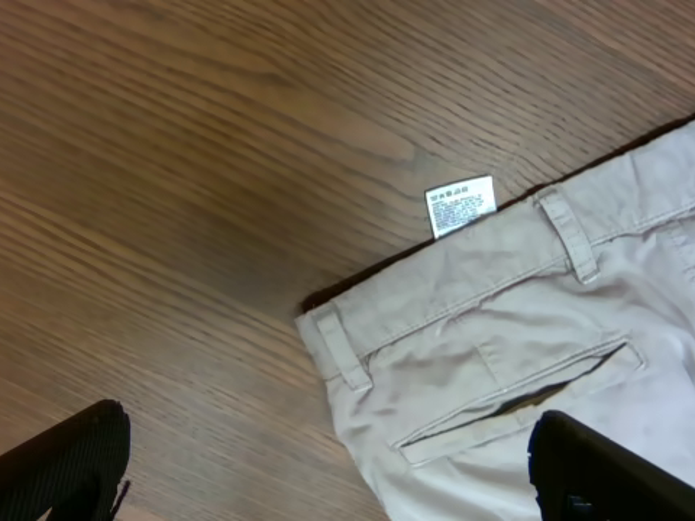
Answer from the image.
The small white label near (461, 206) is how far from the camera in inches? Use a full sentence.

Looking through the camera, the small white label near (461, 206) is about 10.3 inches away.

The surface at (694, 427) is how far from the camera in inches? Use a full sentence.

Looking through the camera, the surface at (694, 427) is about 11.6 inches away.

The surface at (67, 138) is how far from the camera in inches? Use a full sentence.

Looking through the camera, the surface at (67, 138) is about 9.8 inches away.

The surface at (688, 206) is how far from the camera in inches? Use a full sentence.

Looking through the camera, the surface at (688, 206) is about 10.3 inches away.

